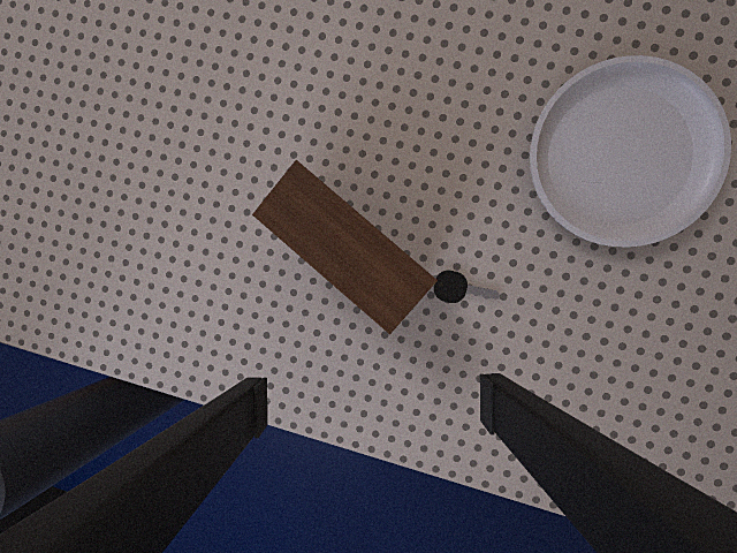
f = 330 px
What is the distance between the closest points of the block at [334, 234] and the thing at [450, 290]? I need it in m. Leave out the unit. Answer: 0.007
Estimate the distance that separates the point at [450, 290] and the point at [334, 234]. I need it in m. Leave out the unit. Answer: 0.116
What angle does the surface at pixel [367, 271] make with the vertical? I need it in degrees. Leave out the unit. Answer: 90
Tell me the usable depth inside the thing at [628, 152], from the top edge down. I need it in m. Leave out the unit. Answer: 0.010
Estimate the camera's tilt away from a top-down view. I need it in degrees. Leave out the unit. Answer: 6
